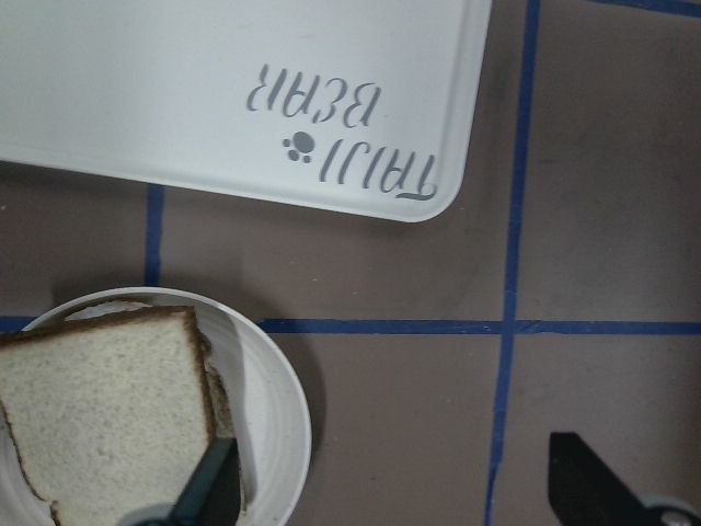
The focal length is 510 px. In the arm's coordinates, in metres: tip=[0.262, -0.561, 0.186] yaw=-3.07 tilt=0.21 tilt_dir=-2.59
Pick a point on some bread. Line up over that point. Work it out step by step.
Bread: at (105, 393)
Spot straight below the gripper: (320, 344)
Error right in the picture ≈ -0.124 m
Error up in the picture ≈ -0.014 m
Picture right, in the arm's axes = (cos(yaw), sin(yaw)) = (cos(-3.07), sin(-3.07)) = (-0.997, -0.072)
Picture up, in the arm's axes = (-sin(yaw), cos(yaw)) = (0.072, -0.997)
Move = error right * picture right + error up * picture up = -0.124 * (-0.997, -0.072) + (-0.014) * (0.072, -0.997) = (0.123, 0.023) m
Goal = tip + move = (0.262, -0.561) + (0.123, 0.023) = (0.385, -0.538) m
Distance to move = sqrt(0.123^2 + 0.023^2) = 0.125 m
Lined up before the move (within 0.02 m)? 0.125 >= 0.02, so no
